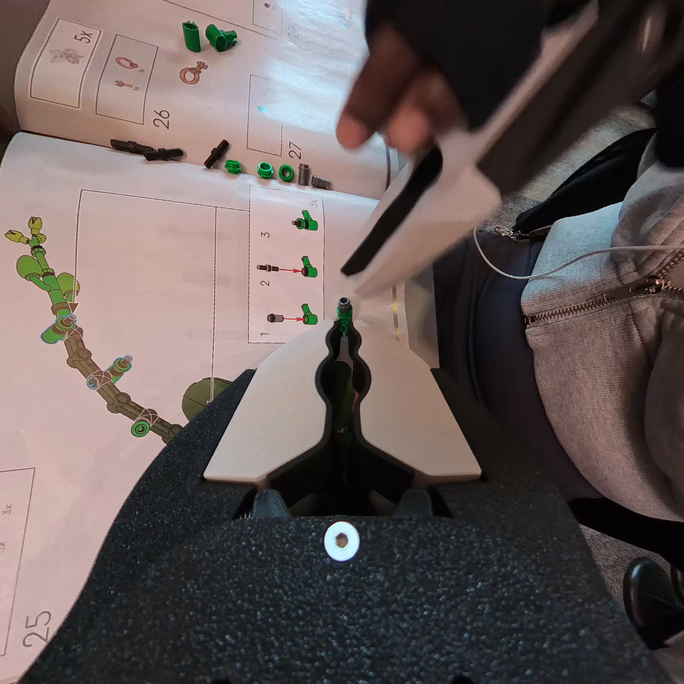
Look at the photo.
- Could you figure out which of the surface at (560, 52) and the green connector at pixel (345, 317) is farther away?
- The green connector at pixel (345, 317)
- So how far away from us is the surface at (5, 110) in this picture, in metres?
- ~0.117 m
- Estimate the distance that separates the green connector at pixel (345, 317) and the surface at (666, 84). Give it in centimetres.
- ~14.7 cm
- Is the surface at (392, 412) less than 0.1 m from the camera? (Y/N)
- Y
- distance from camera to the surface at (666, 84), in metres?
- ~0.106 m
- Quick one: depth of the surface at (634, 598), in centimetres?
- ~96.7 cm
